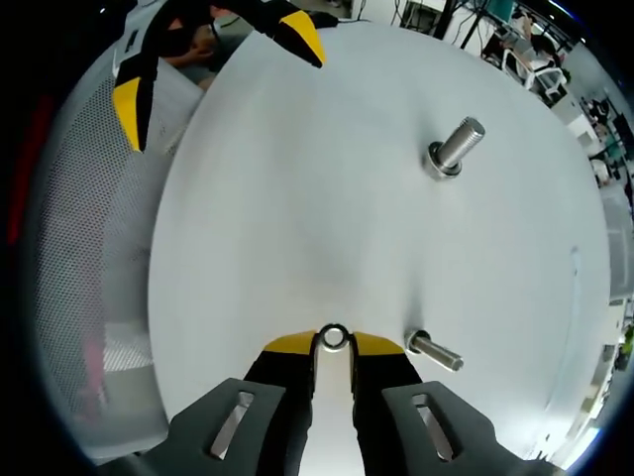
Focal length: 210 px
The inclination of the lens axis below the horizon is 78 degrees.
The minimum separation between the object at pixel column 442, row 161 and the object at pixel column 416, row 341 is 12 centimeters.
